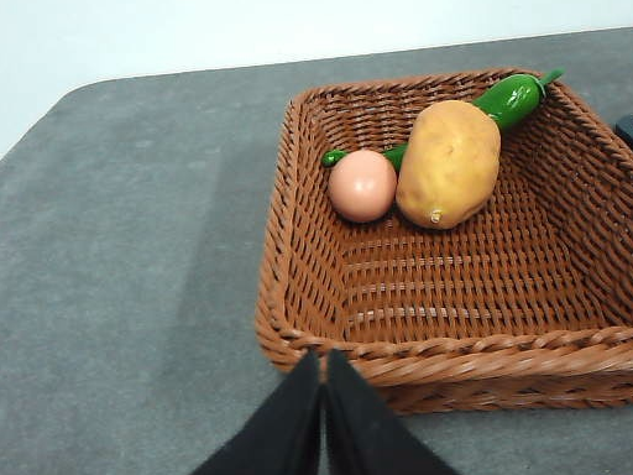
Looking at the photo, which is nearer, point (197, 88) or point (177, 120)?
point (177, 120)

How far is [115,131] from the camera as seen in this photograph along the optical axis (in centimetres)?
56.9

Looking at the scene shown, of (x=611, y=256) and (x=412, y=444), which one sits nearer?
(x=412, y=444)

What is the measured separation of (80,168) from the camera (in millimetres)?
500

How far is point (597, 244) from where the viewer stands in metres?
0.297

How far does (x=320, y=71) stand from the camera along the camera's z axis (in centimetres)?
67.3

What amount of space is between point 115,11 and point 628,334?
65.9 cm

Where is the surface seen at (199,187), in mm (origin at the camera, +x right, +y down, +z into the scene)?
(-94, -40, 453)

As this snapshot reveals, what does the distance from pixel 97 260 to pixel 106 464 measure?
0.543ft

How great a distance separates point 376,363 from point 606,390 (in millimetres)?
101

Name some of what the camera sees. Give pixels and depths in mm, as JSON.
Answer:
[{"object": "pale pinkish egg", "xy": [362, 186], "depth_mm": 336}, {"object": "orange-brown potato", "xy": [449, 162], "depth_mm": 309}, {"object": "wicker basket", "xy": [314, 293], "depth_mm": 271}, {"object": "green pepper", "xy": [511, 99], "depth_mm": 386}]

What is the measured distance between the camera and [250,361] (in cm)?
28.7

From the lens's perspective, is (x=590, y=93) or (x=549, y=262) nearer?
(x=549, y=262)

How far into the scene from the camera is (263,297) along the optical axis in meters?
0.231

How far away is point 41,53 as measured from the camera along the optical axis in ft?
2.250

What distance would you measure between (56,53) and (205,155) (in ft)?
1.057

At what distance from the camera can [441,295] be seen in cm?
30.2

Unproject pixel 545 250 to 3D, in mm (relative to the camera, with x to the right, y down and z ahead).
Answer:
(133, 7, 324)
